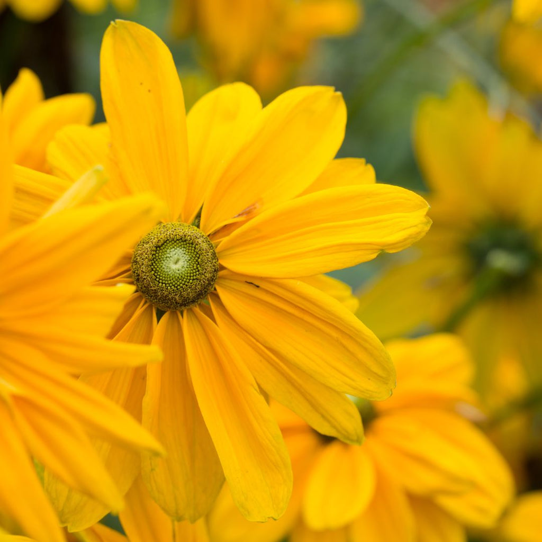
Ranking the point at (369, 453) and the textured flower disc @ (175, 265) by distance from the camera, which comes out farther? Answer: The point at (369, 453).
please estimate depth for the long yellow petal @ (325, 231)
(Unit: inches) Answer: Approx. 10.6 in.
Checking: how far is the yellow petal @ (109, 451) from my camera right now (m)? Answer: Approx. 0.269 m.
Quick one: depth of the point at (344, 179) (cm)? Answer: Approx. 29.0 cm.
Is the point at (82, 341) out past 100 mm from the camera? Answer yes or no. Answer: Yes.
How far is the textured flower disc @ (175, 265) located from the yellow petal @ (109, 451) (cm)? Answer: Approx. 4.2 cm.
